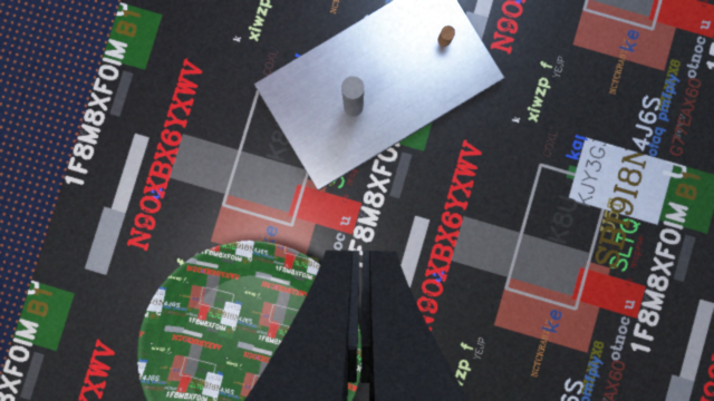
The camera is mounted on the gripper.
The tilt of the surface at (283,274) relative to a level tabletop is 23°.
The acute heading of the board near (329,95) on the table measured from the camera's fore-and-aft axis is 62°.
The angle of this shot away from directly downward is 2°.
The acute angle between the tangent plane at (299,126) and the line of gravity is 90°.
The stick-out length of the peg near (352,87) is 0.061 meters.
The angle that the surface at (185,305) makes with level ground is 23°.
